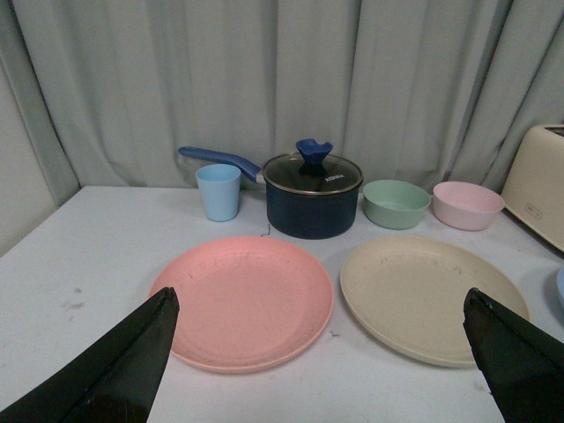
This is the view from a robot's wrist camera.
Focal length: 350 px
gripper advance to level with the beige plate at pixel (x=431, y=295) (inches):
10.7
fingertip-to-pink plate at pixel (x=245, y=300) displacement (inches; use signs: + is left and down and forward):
+2.2, +9.8, +10.2
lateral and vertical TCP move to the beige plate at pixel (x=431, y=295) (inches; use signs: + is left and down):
-7.5, +9.9
